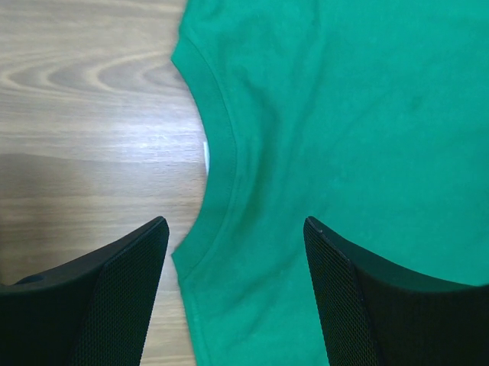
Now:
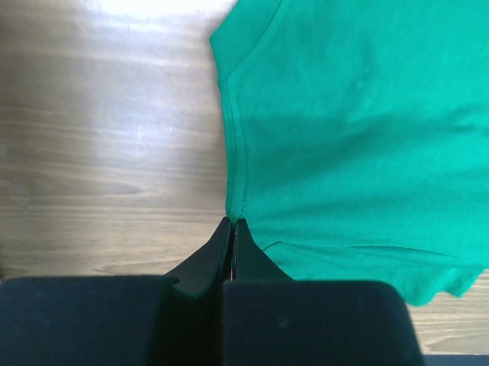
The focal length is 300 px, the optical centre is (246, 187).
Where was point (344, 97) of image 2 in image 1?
[284, 252]
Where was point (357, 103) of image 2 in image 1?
[295, 255]
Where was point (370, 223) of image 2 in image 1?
hidden
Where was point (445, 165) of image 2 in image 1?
hidden
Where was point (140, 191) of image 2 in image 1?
hidden
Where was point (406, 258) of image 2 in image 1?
out of view
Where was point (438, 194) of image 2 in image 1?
hidden
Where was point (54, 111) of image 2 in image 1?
hidden
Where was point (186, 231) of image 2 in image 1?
out of view
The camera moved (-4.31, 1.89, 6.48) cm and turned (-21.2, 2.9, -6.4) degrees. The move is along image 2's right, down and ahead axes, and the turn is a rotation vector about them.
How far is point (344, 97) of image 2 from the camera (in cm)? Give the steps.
In image 1: (284, 252)
Lens distortion: small
Corrected for the turn = (284, 252) rotated by (21.2, -2.9, 6.4) degrees = (267, 143)
Shift in x = 267 − 344 = -77 px
Pixels from centre = 267 − 246 = 21 px
Depth = (focal length × move right − pixels from centre × move ahead) / shift = (300 × (-4.31) − 21 × 6.48) / (-77) = (-1293 − 136.08) / (-77) = -1429.08 / (-77) = 18.6 cm
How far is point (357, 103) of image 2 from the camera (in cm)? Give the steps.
In image 1: (295, 255)
Lens distortion: small
Corrected for the turn = (295, 255) rotated by (21.2, -2.9, 6.4) degrees = (277, 147)
Shift in x = 277 − 357 = -80 px
Pixels from centre = 277 − 246 = 31 px
Depth = (focal length × move right − pixels from centre × move ahead) / shift = (300 × (-4.31) − 31 × 6.48) / (-80) = (-1293 − 200.88) / (-80) = -1493.88 / (-80) = 18.7 cm
